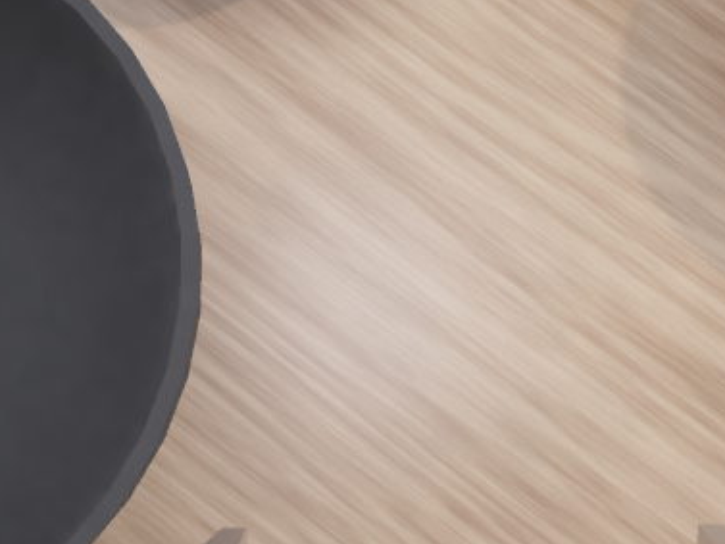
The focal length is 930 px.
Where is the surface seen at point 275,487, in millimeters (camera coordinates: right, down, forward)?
(-19, 47, 203)

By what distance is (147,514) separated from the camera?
203mm

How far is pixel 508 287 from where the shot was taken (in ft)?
0.687

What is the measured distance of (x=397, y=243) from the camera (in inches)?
8.35

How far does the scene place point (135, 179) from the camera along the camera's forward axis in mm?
195

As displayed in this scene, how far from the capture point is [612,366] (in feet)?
0.675

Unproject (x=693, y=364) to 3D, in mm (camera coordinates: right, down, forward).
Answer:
(74, 21, 205)

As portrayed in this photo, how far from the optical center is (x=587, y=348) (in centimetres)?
20.7

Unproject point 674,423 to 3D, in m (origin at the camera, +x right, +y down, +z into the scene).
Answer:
(0.069, 0.034, 0.203)

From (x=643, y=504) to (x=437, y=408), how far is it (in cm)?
5.0

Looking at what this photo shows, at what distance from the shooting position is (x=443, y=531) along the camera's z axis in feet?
0.658

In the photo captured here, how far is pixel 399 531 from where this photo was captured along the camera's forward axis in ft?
0.659

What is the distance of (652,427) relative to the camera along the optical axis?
0.666 feet
